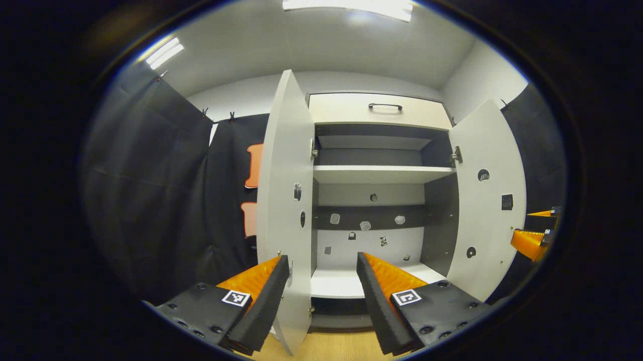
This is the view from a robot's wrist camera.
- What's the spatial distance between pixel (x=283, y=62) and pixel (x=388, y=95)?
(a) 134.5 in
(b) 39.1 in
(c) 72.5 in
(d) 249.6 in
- (c) 72.5 in
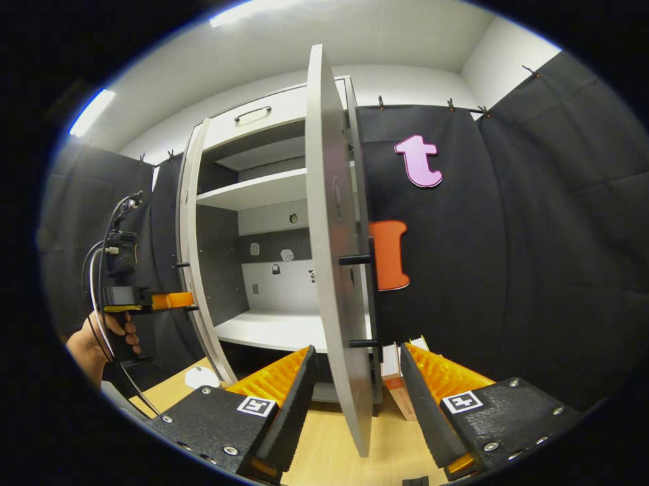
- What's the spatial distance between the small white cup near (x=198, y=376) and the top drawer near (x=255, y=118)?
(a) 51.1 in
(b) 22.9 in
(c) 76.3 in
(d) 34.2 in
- (d) 34.2 in
